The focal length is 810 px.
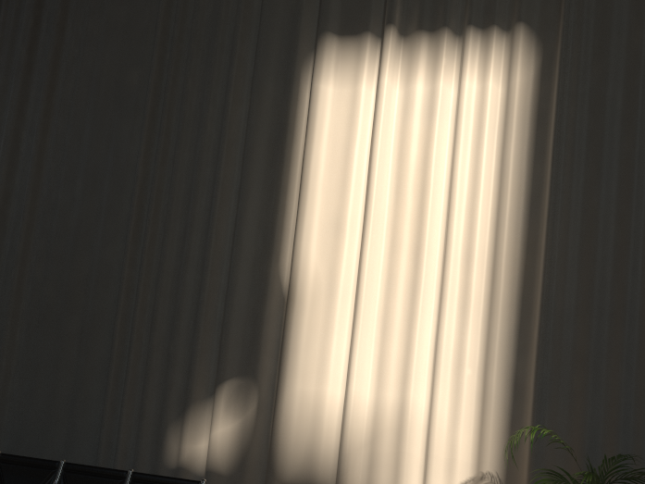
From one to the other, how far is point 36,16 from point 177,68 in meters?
1.71

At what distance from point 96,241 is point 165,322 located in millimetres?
1037

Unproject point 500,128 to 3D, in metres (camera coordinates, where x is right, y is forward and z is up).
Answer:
(1.35, 6.21, 0.86)

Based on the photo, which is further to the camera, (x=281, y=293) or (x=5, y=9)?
(x=5, y=9)

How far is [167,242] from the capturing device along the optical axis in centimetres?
699

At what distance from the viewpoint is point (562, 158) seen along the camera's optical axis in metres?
5.96

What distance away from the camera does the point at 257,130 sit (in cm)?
690

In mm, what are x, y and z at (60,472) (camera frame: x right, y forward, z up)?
(-1943, 6014, -1710)

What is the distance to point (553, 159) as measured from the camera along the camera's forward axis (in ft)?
19.3

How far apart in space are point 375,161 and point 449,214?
2.39 ft

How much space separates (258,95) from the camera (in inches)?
274

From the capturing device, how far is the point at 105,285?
7.15m

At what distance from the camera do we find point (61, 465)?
238 inches

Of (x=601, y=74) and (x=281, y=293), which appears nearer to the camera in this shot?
(x=601, y=74)

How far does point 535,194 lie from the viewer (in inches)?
235

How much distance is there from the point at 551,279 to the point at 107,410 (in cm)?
377

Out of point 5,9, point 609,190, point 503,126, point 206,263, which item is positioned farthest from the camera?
point 5,9

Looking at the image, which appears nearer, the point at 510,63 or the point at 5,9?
the point at 510,63

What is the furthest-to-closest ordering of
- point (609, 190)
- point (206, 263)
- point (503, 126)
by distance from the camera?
point (206, 263) → point (503, 126) → point (609, 190)

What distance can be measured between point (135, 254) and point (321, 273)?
5.67 feet

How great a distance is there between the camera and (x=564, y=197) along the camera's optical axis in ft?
19.3

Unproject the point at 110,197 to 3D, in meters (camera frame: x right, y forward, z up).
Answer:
(-1.85, 7.32, 0.38)

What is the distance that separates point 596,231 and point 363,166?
190 centimetres
